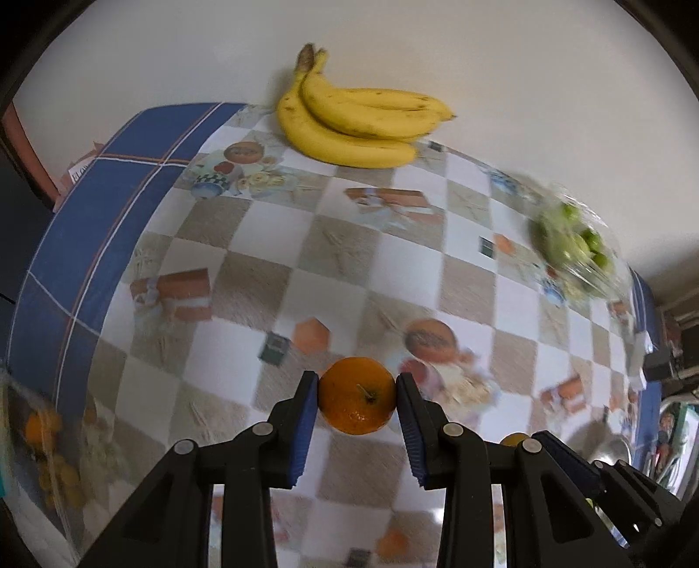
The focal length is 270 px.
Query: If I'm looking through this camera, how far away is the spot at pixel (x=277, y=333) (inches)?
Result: Its depth is about 8.4 in.
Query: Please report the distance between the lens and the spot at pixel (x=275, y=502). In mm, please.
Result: It's about 168 mm away.
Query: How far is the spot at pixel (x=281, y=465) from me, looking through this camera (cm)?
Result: That's 6.7 cm.
